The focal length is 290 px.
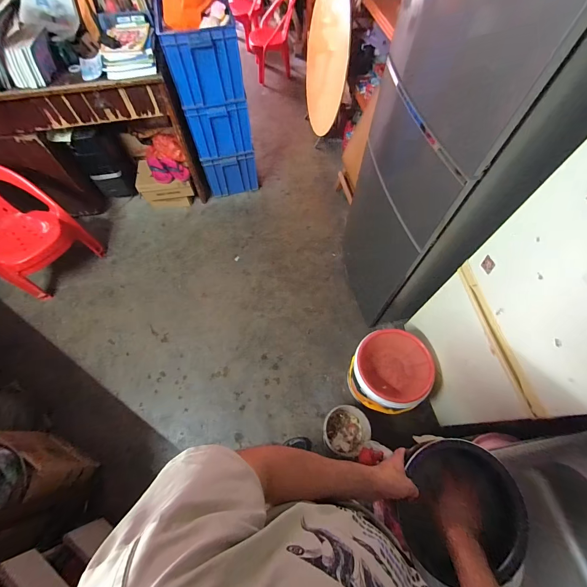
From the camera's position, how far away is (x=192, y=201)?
7.090ft

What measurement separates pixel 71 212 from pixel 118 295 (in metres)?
0.740

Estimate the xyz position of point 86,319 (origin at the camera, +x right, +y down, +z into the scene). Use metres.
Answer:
(-1.271, 0.159, 1.757)

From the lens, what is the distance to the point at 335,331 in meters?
1.697

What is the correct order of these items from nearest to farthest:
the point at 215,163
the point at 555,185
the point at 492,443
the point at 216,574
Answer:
1. the point at 216,574
2. the point at 555,185
3. the point at 492,443
4. the point at 215,163

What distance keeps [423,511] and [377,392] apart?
68.9cm

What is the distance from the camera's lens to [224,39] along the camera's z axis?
1395 mm

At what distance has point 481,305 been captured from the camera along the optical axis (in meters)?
0.964

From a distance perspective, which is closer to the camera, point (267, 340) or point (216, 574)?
point (216, 574)

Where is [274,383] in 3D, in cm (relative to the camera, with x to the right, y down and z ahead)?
(-10.5, 49.2, 156.2)

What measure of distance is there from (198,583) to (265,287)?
1.690m

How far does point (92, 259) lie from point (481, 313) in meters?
2.265

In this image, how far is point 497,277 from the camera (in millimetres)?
878

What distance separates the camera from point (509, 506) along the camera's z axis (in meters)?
0.554

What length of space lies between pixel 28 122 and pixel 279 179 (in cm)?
157.0

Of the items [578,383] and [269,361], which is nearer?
[578,383]

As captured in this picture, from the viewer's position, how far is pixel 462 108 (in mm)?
1004

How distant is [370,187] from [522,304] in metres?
0.922

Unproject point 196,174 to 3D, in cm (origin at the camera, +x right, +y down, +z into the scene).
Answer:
(-67.3, -82.5, 197.9)

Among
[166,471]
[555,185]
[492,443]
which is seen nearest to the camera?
[166,471]

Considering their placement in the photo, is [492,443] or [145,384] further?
[145,384]

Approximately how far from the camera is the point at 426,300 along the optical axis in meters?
1.350

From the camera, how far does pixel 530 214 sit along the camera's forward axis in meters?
0.744
